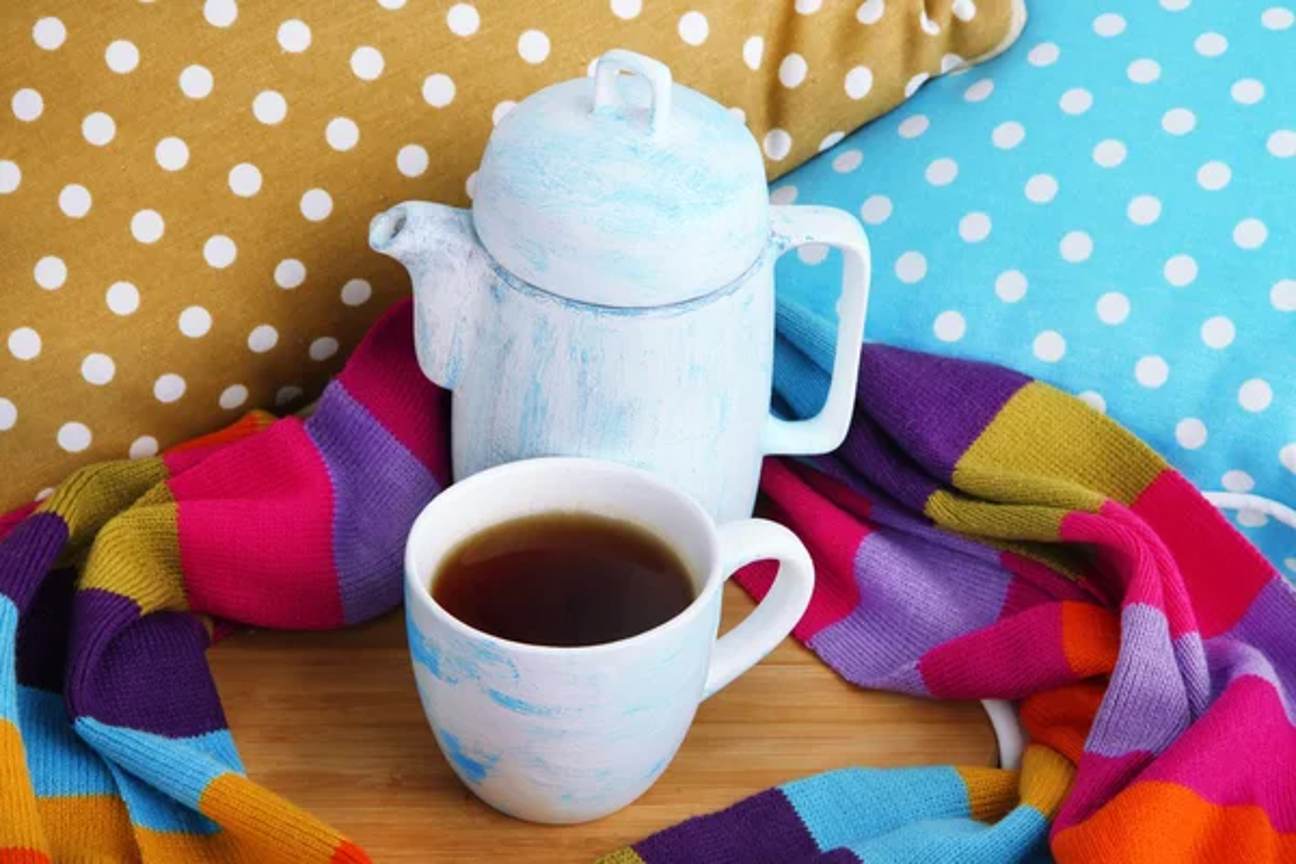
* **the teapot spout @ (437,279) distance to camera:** 0.73 m.
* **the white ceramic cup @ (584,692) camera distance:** 0.67 m.
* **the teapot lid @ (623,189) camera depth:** 0.70 m.
